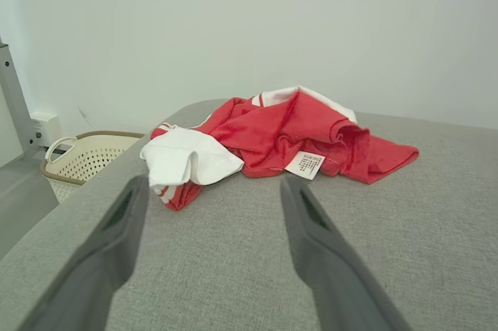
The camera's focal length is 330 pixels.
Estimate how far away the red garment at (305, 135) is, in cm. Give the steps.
Actual size: about 21.1 cm
Edges: (196, 129), (388, 141)
Size in the image = sqrt((388 - 196)^2 + (141 - 129)^2) = 192 px
Depth = focal length * actual size / size in the image = 330 * 21.1 / 192 = 36.3 cm
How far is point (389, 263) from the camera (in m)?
0.233
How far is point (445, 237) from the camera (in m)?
0.247
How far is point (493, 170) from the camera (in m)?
0.317
